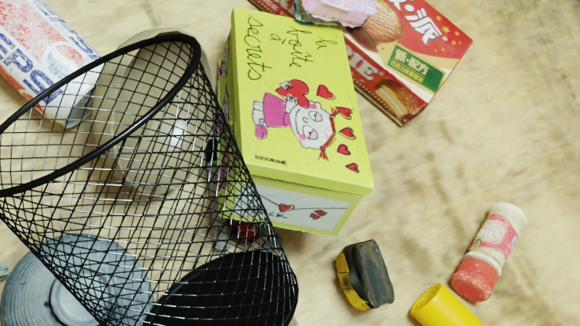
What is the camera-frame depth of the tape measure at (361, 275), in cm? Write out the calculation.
Edge pixels: (352, 243), (374, 308)
Physical size across the view ≈ 6.5 cm
Apparent size = √((374 - 352)² + (308 - 243)²) = 69 px
Focal length ≈ 730 px
Distance = focal length · physical size / apparent size = 730 · 6.5 / 69 = 68.8 cm
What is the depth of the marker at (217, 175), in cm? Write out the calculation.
Edge pixels: (216, 115), (218, 251)
Physical size across the view ≈ 13.4 cm
Apparent size = √((218 - 216)² + (251 - 115)²) = 136 px
Distance = focal length · physical size / apparent size = 730 · 13.4 / 136 = 71.9 cm
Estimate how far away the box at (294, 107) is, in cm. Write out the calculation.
Edge pixels: (268, 13), (313, 233)
Physical size across the view ≈ 21.2 cm
Apparent size = √((313 - 268)² + (233 - 13)²) = 225 px
Distance = focal length · physical size / apparent size = 730 · 21.2 / 225 = 68.8 cm
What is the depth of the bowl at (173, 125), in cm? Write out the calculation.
Edge pixels: (158, 43), (158, 195)
Physical size across the view ≈ 14.0 cm
Apparent size = 195 - 43 = 152 px
Distance = focal length · physical size / apparent size = 730 · 14.0 / 152 = 67.2 cm
